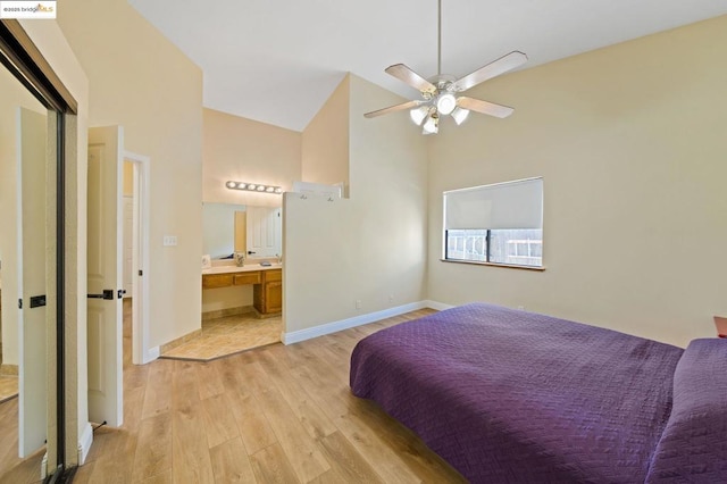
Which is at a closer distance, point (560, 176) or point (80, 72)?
point (80, 72)

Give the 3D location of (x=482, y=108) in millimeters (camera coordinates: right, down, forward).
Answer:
(942, -1060, 2117)

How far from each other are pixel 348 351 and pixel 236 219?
2918mm

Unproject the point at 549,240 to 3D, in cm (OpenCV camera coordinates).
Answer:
(234, -2, 337)

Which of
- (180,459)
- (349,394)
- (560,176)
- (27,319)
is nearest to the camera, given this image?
(27,319)

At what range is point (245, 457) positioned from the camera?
159 cm

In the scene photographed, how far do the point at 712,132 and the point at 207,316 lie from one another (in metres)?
6.17

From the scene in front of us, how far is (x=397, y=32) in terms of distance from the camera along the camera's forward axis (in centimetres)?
284

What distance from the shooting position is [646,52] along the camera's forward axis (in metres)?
2.70

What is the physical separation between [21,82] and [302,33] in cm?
244

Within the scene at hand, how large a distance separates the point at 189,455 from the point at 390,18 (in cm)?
387

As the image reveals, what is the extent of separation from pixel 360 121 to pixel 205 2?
200 centimetres

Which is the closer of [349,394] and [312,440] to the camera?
[312,440]

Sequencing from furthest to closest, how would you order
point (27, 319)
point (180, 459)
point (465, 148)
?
point (465, 148) > point (180, 459) > point (27, 319)

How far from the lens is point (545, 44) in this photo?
2.99 metres

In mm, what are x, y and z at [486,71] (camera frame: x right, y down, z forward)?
(808, -1121, 1749)

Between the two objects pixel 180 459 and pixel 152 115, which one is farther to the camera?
pixel 152 115

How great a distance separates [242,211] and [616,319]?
17.2 ft

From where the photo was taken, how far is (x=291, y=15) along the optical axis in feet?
8.52

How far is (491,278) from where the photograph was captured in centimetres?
390

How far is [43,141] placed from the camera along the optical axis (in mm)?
1369

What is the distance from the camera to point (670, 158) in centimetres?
260

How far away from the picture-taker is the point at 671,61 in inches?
102
